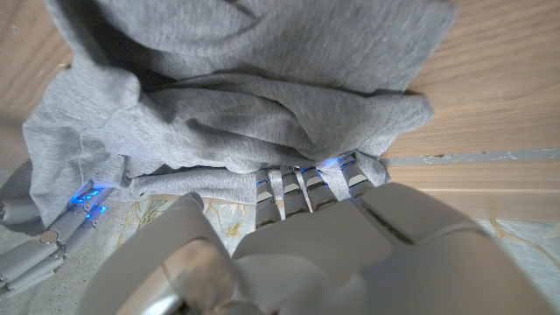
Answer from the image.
From the lens, pixel (54,303) is about 676 millimeters away.
Pixel (100,241) appears at a camera distance of 804 millimeters.
The camera sees pixel (80,271) at a depth of 744 millimeters.
